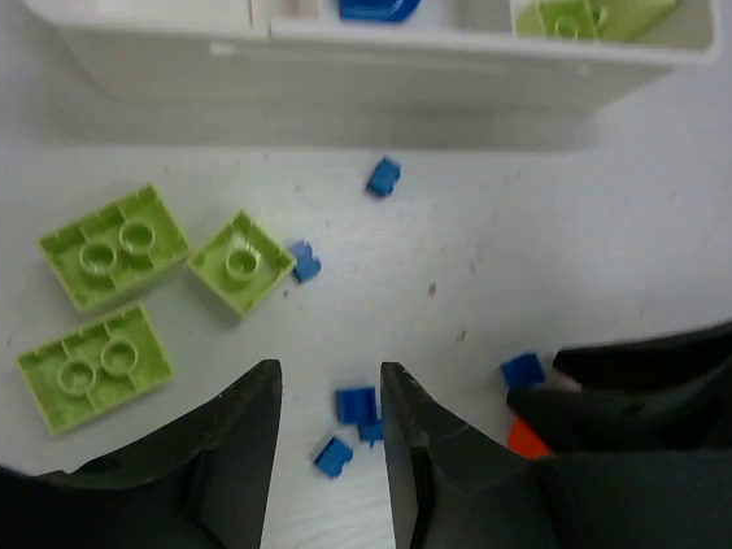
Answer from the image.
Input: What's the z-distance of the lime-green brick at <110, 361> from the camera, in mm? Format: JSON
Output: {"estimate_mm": 189}
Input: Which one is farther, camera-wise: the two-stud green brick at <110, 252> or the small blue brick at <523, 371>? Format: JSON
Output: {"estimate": "small blue brick"}
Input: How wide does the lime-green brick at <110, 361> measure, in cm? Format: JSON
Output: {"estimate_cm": 3.1}
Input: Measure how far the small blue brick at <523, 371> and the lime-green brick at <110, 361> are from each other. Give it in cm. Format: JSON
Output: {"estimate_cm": 18.4}
